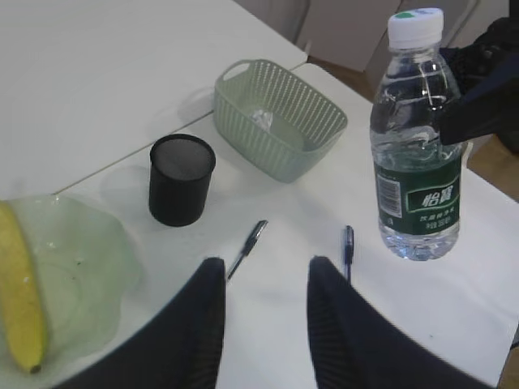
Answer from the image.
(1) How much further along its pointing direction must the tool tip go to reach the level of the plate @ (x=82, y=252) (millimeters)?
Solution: 324 millimeters
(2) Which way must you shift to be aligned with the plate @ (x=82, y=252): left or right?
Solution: Left
